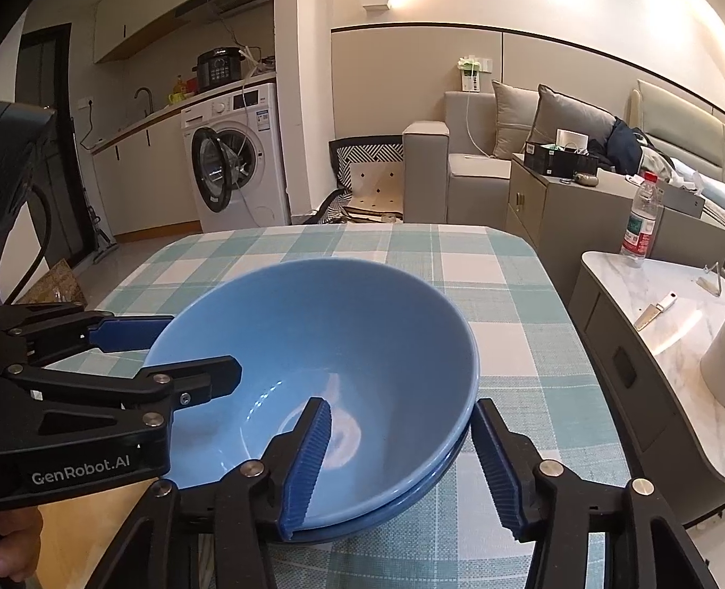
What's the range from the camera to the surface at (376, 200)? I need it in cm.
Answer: It's about 204.8 cm away.
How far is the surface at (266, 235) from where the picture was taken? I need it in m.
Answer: It's roughly 0.543 m from the lens.
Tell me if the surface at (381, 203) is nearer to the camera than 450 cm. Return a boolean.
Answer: true
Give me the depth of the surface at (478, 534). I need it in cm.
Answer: Approximately 14.1 cm.
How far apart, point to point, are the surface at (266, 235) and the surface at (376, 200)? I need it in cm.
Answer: It comes to 160.6 cm.
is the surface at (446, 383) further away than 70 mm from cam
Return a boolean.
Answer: true
